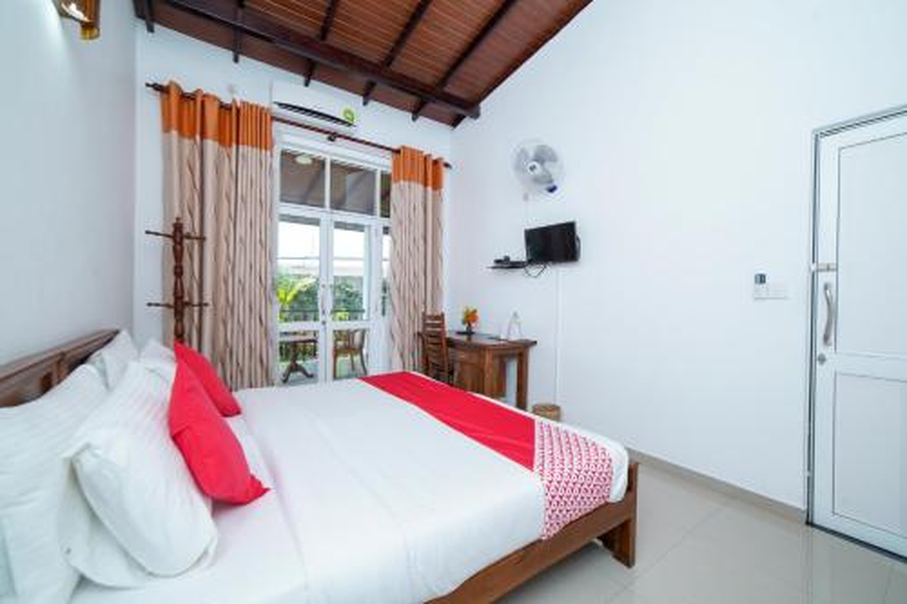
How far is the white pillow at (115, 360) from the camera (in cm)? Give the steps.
Endpoints: (93, 366), (130, 335)
Physical span ≈ 19.8 cm
Apparent span = √((130 - 93)² + (366 - 335)²) = 48 px
Focal length ≈ 370 px
Distance from the camera = focal length · physical span / apparent span = 370 · 19.8 / 48 = 152.6 cm
